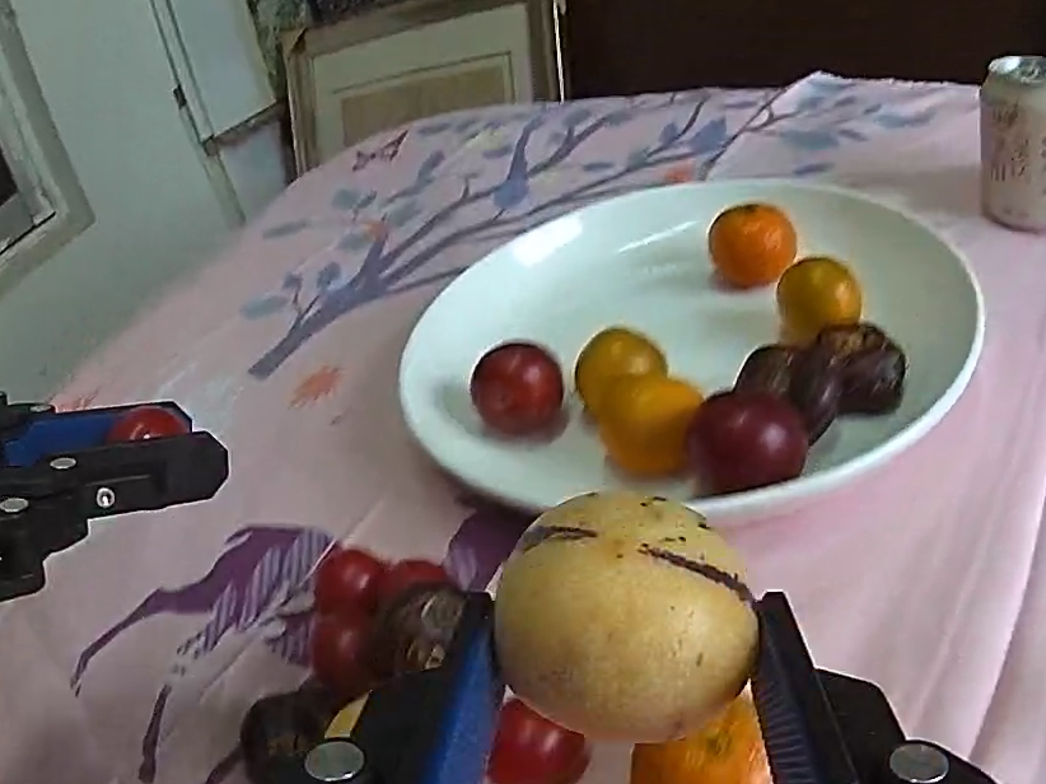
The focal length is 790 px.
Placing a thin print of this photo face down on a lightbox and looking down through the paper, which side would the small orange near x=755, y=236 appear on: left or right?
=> Left
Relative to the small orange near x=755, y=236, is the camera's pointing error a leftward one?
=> Yes
